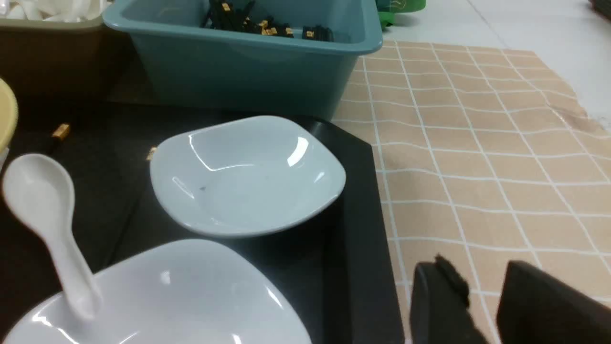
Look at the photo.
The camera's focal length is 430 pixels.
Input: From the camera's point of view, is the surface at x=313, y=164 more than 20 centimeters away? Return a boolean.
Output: True
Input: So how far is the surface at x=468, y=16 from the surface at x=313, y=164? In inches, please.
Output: 19.8
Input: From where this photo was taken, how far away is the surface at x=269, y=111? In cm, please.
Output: 39.2
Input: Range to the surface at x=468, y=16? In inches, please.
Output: 26.8
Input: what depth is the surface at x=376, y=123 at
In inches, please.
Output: 16.2
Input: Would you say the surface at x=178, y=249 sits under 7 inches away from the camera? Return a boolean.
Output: False
